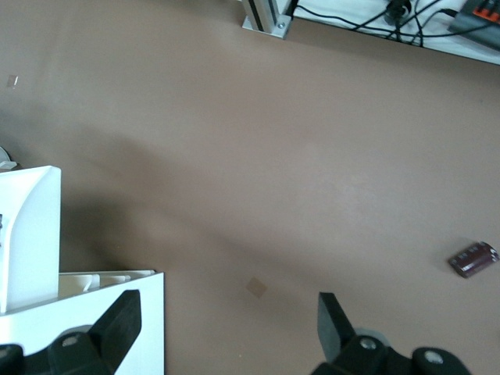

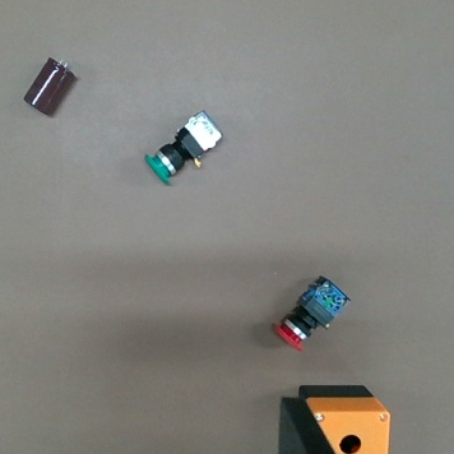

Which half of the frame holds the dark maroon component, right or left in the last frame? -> left
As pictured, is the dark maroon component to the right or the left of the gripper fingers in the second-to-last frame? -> right
